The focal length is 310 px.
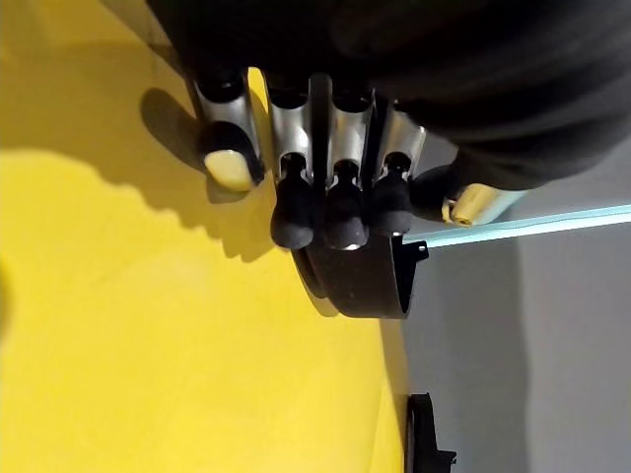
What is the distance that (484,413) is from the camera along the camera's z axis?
0.74 m

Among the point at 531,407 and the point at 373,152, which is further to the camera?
the point at 531,407

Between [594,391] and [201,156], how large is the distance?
36.43 inches

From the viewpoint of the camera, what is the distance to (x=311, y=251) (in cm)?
14.8

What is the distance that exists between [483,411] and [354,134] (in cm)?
86.2

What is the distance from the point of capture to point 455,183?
0.09 m

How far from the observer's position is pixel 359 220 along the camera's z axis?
0.10 m

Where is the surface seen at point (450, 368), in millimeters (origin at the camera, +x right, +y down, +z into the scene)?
(310, 276, 734)

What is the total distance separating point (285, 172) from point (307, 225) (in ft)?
0.07

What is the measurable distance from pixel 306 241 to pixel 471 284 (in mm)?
691

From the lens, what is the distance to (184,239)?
0.267ft

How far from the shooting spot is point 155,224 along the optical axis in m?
0.07

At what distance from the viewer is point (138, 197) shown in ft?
0.23

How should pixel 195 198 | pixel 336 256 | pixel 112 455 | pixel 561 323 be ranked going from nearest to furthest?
pixel 112 455 → pixel 195 198 → pixel 336 256 → pixel 561 323

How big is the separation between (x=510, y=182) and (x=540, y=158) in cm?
1.5

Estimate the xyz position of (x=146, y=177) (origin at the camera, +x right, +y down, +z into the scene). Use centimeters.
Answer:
(-4.1, -1.8, 7.2)

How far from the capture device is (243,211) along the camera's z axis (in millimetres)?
108

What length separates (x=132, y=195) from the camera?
0.07 meters

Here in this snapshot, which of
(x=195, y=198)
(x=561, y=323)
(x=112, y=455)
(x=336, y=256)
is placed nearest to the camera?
(x=112, y=455)

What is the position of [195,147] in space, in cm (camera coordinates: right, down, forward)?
(-3.6, -3.0, 8.7)

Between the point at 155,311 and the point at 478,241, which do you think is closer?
the point at 155,311

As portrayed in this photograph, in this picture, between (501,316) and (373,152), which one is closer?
(373,152)
